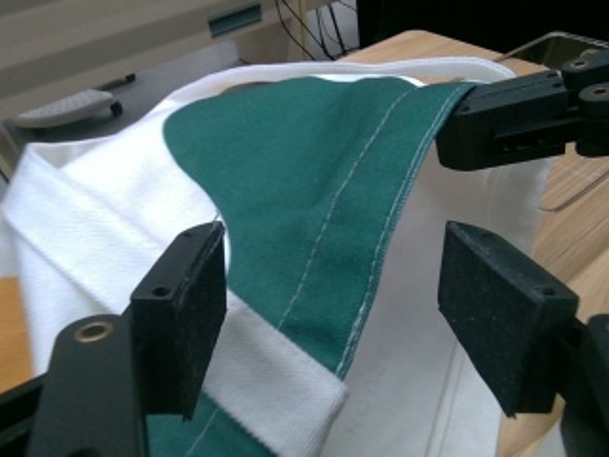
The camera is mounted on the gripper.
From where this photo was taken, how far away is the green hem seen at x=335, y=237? 13.0 cm
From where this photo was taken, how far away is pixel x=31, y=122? 168.9 cm
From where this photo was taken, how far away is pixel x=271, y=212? 15.3 cm
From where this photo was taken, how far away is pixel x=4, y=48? 113.0 cm
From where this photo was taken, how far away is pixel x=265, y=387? 10.8 cm
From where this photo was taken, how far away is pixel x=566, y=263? 32.0 cm
